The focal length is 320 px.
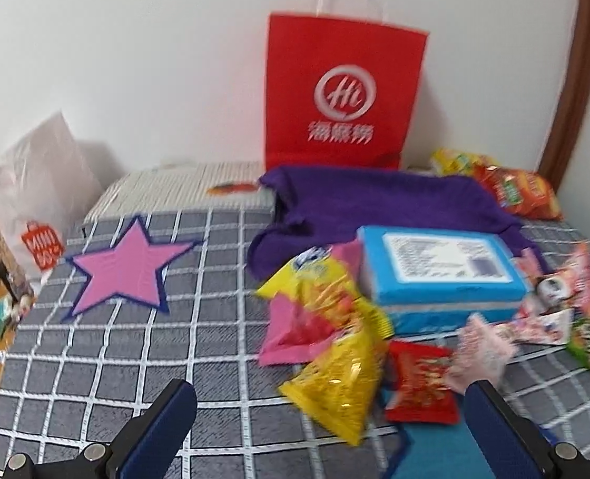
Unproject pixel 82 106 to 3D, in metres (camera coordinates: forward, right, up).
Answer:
(0.480, -0.406, 0.270)

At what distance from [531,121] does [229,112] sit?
67.6cm

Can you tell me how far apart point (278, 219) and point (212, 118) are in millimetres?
302

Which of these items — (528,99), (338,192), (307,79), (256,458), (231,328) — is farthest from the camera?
(528,99)

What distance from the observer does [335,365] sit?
195 mm

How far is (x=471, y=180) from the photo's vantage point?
47.9 centimetres

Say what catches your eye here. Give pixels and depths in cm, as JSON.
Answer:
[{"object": "upright red paper carrier bag", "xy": [343, 93], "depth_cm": 43.4}, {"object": "pale pink wrapper", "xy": [481, 350], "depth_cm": 21.2}, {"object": "purple cloth", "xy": [389, 199], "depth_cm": 47.0}, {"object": "table", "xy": [137, 389], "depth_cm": 21.0}, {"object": "blue rectangular cardboard box", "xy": [442, 276], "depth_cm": 24.4}, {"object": "crinkly yellow foil packet", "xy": [342, 389], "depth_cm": 18.7}]

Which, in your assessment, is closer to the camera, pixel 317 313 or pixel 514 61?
pixel 317 313

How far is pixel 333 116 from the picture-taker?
458 millimetres

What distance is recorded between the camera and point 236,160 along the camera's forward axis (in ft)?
1.971

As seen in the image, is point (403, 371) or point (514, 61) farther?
point (514, 61)

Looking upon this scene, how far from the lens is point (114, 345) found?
24.3 centimetres

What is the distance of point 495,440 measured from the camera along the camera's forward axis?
66mm

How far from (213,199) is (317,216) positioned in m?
0.160

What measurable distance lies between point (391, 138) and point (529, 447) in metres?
0.492

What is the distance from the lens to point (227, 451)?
6.79 inches

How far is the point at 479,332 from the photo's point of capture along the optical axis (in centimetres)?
23.0

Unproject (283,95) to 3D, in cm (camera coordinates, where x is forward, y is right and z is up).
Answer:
(43.5, -2.1, 21.0)
